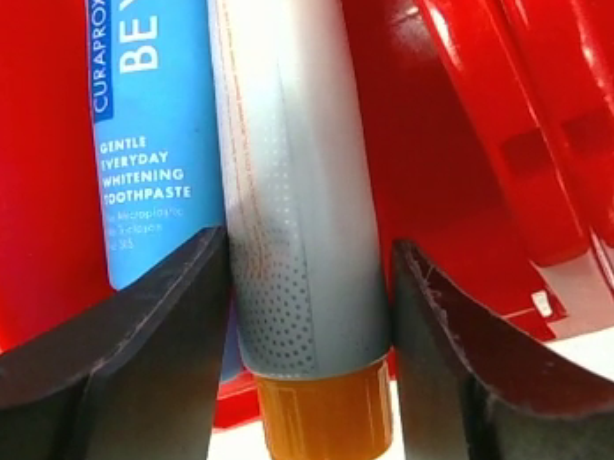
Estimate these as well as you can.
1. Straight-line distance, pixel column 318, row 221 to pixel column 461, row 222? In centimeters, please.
6.3
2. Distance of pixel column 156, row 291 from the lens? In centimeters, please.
10.7
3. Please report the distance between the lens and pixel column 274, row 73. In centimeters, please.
12.6
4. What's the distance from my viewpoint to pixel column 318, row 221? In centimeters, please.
12.8
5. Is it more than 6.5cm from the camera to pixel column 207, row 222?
yes
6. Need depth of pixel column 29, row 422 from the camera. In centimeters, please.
5.5
